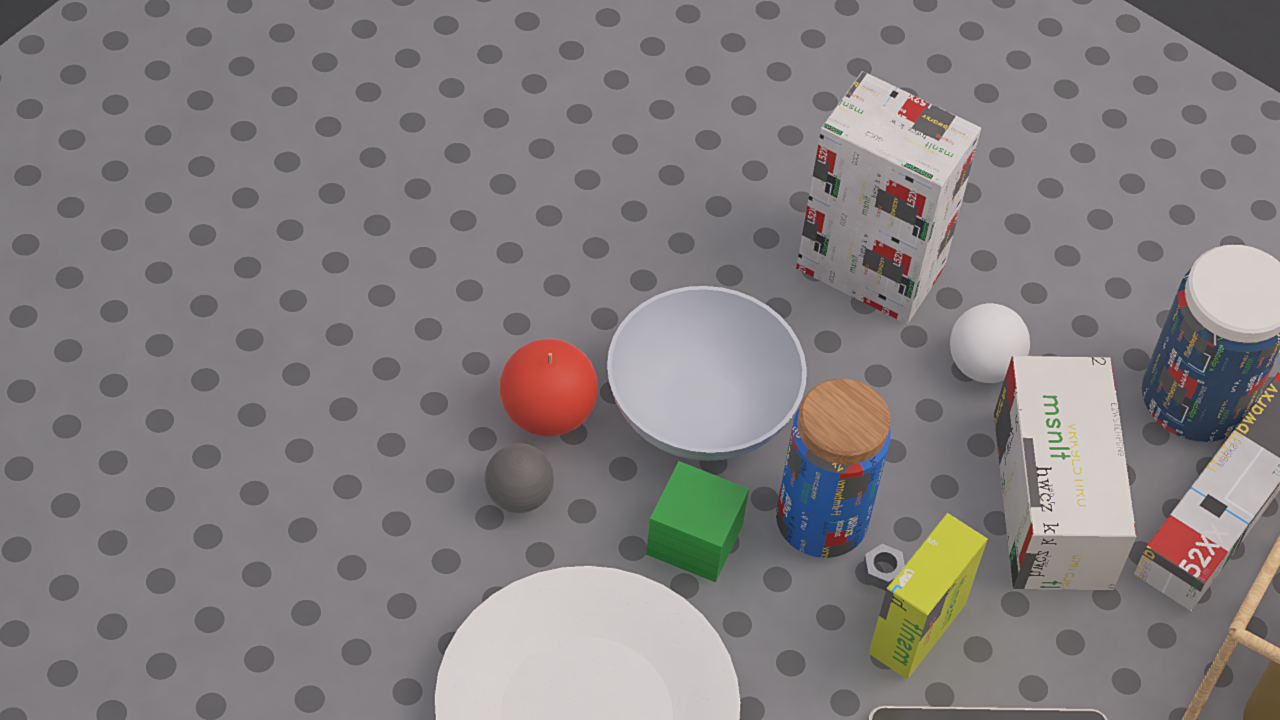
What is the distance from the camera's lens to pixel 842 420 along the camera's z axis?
1641 millimetres

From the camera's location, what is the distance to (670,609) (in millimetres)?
1690

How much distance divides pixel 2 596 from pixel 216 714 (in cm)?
17.1

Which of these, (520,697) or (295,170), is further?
(295,170)

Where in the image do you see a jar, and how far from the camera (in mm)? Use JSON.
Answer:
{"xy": [833, 467], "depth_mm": 1642}

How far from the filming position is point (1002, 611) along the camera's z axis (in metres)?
1.726

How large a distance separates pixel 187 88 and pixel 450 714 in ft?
1.891

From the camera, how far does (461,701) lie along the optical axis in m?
1.649

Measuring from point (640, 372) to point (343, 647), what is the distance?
29.3 cm

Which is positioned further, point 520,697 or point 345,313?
point 345,313

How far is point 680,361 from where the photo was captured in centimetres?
181.9

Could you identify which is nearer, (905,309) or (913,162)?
(913,162)

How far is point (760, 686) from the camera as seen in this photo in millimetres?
1685

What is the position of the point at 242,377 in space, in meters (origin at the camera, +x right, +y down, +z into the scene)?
(-0.282, 0.012, 1.798)

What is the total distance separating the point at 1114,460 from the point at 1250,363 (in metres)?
0.116

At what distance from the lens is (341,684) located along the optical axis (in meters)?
1.669

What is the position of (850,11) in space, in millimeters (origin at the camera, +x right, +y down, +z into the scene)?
(168, -278, 2021)

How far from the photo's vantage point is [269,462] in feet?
5.775
